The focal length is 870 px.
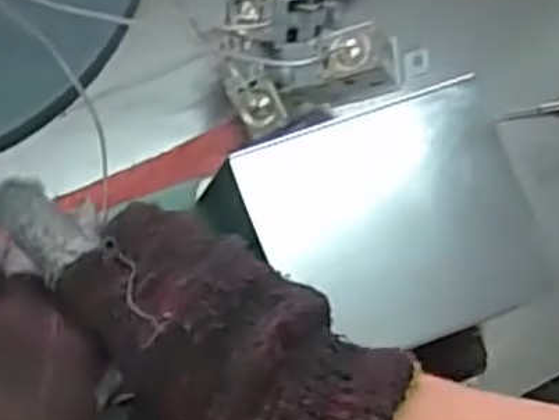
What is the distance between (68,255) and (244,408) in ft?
0.295

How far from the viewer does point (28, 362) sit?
304mm

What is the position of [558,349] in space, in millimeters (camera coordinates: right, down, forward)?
(156, 81, 516)

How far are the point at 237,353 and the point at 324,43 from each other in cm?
19.4

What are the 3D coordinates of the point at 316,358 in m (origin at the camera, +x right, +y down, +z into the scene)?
(0.014, 0.056, 0.328)

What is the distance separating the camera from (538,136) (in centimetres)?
54.6

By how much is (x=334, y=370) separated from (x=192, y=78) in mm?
239

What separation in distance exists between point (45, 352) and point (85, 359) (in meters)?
0.026

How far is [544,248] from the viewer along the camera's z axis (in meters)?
0.538

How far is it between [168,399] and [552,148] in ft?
1.040

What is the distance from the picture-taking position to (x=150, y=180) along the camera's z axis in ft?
1.555

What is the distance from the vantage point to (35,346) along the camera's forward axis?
306 millimetres

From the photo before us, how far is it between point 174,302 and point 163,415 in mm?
44

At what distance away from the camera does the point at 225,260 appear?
1.112ft

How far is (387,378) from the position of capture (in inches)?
12.73

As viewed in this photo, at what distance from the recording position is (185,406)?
31.7 cm

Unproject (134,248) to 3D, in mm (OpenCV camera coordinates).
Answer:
(-58, 15, 341)

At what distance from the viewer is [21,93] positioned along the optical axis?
0.473m
